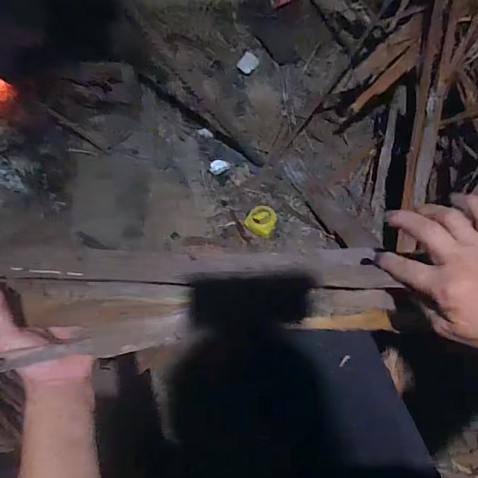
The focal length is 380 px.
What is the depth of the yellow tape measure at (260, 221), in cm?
96.1
